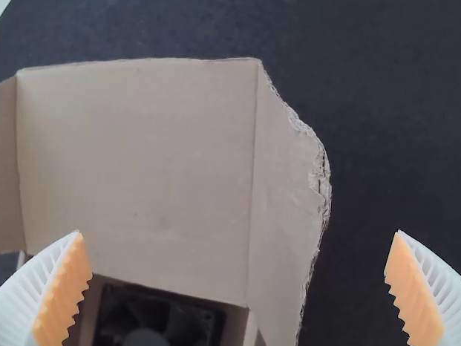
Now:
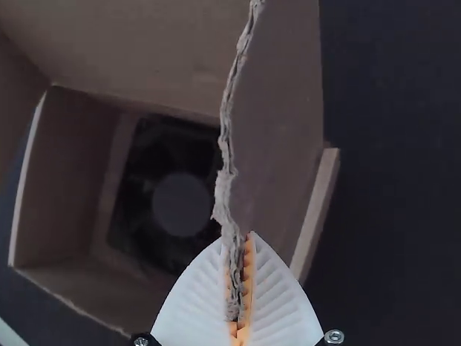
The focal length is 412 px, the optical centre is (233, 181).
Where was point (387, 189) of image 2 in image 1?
[323, 324]
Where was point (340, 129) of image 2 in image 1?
hidden
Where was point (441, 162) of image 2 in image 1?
[372, 291]
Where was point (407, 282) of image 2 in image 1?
out of view
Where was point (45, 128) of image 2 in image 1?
hidden
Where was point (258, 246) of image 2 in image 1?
out of view
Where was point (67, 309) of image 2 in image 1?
out of view
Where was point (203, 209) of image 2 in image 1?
out of view
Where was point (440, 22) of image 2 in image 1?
[366, 160]
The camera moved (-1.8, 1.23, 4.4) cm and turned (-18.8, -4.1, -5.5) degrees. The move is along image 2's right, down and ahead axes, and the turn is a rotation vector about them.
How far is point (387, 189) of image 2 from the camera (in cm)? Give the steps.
In image 1: (323, 324)
Lens distortion: too large to triangulate
Depth by eye ≈ 24.9 cm
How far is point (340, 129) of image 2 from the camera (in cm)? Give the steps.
In image 1: hidden, so can't triangulate
Depth by eye ≈ 25.9 cm
